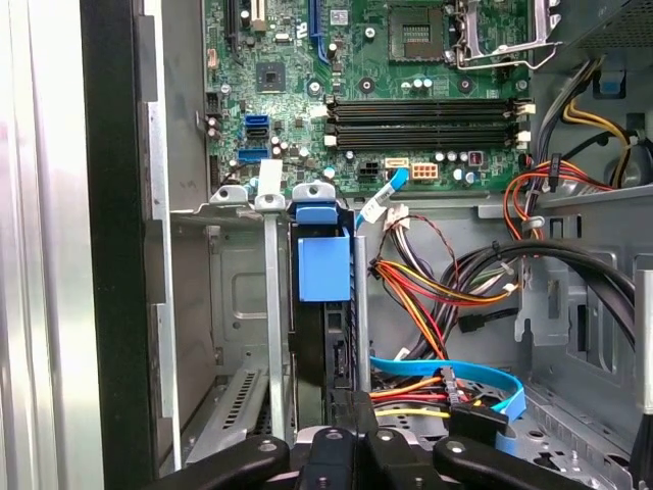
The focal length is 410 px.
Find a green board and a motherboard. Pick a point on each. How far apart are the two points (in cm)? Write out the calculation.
Green board: at (345, 19), depth ≈ 30.0 cm
Motherboard: at (348, 91), depth ≈ 30.2 cm
Difference across the image ≈ 5.4 cm
Depth difference = 30.2 - 30.0 = 0.2 cm
Distance = √(difference across the image² + depth difference²) = √(5.4² + 0.2²) = 5.4 cm
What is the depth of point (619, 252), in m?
0.222
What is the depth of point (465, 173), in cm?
30.7
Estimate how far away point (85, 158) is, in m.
0.146
